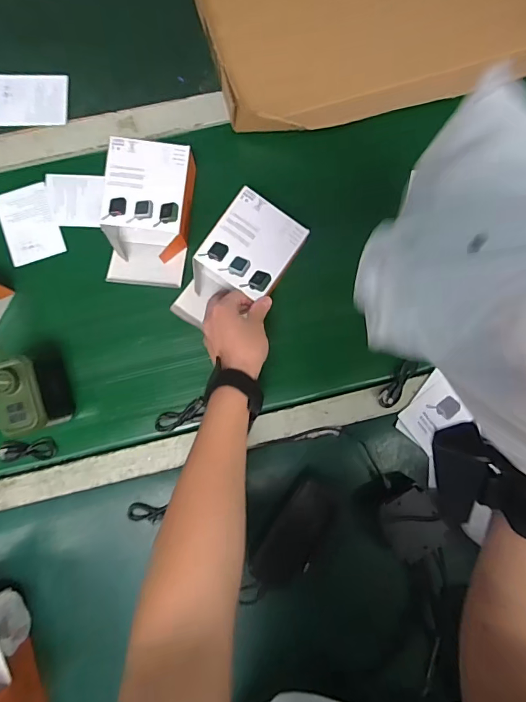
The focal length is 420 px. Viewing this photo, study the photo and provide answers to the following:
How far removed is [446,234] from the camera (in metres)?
0.18

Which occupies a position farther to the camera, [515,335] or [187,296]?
[187,296]

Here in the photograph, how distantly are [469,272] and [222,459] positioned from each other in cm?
26.2

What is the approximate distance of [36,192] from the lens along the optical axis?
1.841ft

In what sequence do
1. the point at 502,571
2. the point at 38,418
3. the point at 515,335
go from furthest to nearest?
1. the point at 38,418
2. the point at 502,571
3. the point at 515,335

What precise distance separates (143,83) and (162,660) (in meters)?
0.66

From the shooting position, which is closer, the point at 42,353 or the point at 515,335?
the point at 515,335

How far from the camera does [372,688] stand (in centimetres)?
55.3

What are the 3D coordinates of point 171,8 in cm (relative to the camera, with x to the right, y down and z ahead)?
(-12.5, -46.5, 56.4)

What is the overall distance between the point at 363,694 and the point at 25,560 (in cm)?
48.3

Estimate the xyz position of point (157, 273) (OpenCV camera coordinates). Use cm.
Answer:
(-13.9, -10.2, 54.8)

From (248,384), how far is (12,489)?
1.181 feet

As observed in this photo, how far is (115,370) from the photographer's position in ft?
1.83

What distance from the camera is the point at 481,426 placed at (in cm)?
23.3

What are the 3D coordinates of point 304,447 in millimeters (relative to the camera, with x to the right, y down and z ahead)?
(55, 128, 547)

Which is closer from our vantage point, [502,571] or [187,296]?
[502,571]

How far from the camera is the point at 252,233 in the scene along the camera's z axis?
1.654ft

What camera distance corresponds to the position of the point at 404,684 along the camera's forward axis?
535 mm

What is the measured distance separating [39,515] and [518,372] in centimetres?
58.0

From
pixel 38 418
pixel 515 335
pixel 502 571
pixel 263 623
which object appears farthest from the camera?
pixel 263 623

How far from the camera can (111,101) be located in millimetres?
580

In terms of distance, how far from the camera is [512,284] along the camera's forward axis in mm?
181

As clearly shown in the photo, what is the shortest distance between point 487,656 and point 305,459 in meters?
0.29
